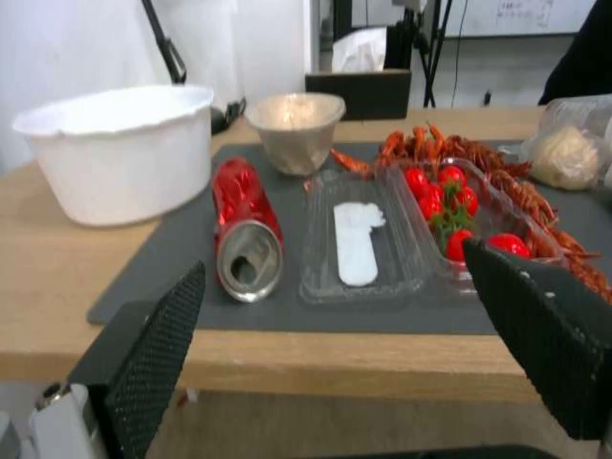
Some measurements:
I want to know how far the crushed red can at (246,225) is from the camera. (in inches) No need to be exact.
roughly 10 in
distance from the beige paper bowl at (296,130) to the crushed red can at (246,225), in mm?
roughly 172 mm
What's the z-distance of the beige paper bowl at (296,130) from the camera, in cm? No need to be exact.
roughly 39 cm
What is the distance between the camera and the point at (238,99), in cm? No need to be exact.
roughly 78 cm
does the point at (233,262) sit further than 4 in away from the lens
yes
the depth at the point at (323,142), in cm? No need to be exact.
roughly 42 cm
